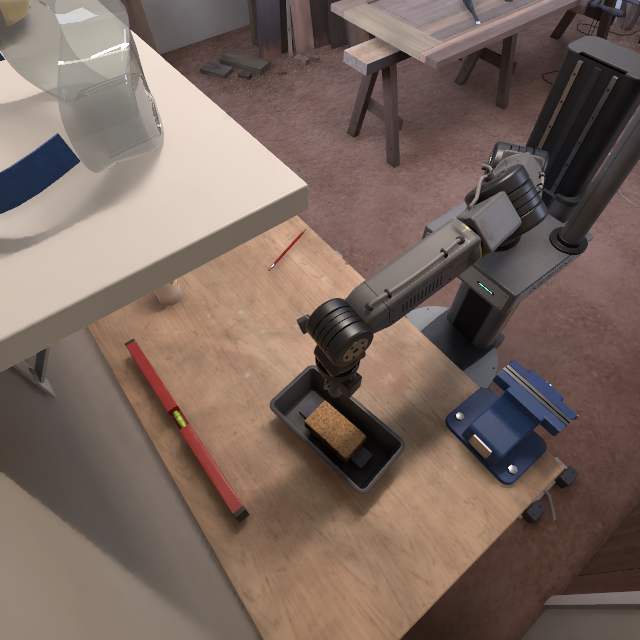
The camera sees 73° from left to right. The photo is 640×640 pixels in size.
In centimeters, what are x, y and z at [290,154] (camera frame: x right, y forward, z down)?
(-19.1, 280.7, -106.9)

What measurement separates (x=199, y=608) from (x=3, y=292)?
1.345 ft

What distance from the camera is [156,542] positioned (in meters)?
0.474

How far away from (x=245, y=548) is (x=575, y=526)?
1.392 metres

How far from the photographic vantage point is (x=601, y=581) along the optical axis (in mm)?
1313

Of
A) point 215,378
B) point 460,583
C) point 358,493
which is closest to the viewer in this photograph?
point 358,493

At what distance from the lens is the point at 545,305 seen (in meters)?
2.141

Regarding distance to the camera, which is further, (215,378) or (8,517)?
(215,378)

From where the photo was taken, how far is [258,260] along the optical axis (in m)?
1.147

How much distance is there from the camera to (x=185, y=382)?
0.953 meters

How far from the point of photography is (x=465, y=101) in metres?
3.140

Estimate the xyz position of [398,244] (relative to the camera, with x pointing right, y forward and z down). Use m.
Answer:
(0.428, 2.369, -0.412)

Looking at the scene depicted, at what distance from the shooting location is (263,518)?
80.0cm

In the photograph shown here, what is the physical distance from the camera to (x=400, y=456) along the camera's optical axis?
33.95 inches

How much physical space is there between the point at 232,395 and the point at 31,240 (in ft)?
2.325

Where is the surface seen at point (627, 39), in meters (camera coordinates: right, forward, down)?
(2.582, 3.649, -2.355)

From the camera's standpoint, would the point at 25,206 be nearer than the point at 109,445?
Yes

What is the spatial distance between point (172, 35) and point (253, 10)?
0.688 m

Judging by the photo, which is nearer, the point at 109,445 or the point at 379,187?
the point at 109,445

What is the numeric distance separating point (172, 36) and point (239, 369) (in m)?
3.628

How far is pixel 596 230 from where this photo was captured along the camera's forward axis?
95.39 inches

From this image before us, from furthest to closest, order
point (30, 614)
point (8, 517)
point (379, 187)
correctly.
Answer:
point (379, 187)
point (8, 517)
point (30, 614)

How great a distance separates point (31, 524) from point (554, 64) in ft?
14.184
